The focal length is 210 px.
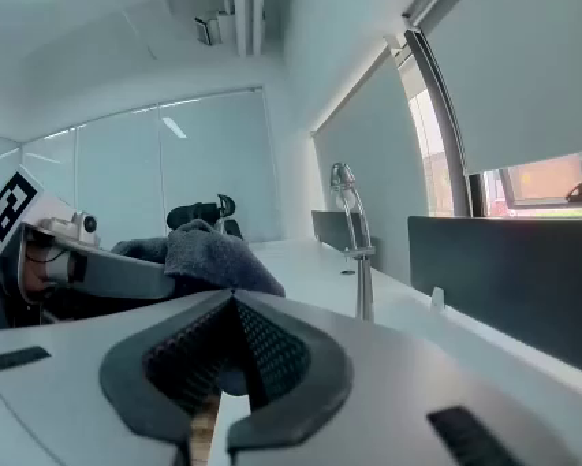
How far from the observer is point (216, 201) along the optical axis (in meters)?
1.927

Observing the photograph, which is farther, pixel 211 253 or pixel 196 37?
pixel 196 37

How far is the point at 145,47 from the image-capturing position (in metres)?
1.441

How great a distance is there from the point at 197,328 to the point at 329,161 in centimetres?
172.3

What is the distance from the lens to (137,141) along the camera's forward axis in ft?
5.542

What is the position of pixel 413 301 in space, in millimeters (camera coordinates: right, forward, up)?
(388, 641, -221)

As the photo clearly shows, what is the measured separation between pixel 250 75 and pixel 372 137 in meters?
1.684

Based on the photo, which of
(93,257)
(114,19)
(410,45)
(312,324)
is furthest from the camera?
(114,19)

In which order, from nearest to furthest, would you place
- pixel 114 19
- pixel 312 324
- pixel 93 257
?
pixel 312 324 < pixel 93 257 < pixel 114 19

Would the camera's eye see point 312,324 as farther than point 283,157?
No

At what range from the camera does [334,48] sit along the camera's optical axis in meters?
0.904

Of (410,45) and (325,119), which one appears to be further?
(325,119)

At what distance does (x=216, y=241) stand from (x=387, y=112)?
107.0cm

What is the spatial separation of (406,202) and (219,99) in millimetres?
2020

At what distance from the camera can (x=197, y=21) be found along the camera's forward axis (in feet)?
4.539

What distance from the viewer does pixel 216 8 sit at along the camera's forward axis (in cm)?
144.9

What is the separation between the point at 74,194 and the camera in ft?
5.232

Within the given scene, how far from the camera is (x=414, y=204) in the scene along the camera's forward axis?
851 mm

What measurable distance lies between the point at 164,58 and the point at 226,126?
4.197 ft

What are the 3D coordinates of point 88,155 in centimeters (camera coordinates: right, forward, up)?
(-235.9, 157.2, 84.0)

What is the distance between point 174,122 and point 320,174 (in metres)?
1.637

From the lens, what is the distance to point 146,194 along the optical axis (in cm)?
178.6

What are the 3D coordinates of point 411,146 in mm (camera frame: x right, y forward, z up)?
(521, 795, 333)
